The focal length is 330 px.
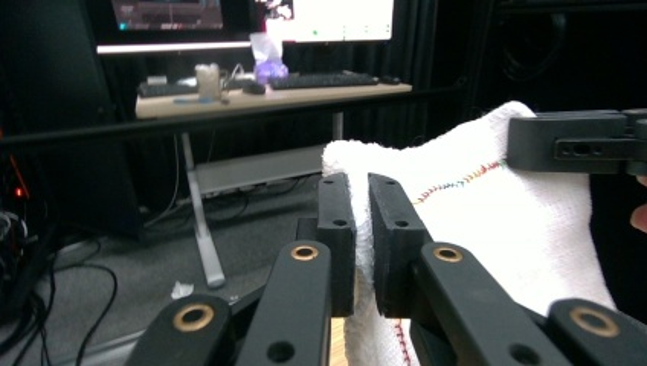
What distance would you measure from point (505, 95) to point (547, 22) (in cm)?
27.8

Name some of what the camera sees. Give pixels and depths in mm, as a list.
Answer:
- white towel (489,221): 121 mm

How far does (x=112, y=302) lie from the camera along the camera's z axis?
1.267 m

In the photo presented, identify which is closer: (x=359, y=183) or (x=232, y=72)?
(x=359, y=183)

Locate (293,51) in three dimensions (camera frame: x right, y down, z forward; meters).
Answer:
(-0.140, -0.644, 1.614)

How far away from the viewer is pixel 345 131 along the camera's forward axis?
2260mm

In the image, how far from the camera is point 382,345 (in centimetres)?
9.3

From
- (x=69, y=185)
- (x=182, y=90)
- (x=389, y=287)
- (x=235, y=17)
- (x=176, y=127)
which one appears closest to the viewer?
(x=389, y=287)

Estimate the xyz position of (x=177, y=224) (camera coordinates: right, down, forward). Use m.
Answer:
(-0.771, 0.227, 1.757)

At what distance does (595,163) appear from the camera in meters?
0.132

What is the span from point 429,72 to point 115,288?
1.532 metres

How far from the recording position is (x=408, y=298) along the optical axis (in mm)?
80

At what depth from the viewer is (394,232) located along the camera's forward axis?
7.7 centimetres

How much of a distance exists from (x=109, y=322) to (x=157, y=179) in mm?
798

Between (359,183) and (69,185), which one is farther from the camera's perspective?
(69,185)

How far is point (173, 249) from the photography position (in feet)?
5.154

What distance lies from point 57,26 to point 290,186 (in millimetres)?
1371

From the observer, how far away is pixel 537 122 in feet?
0.441
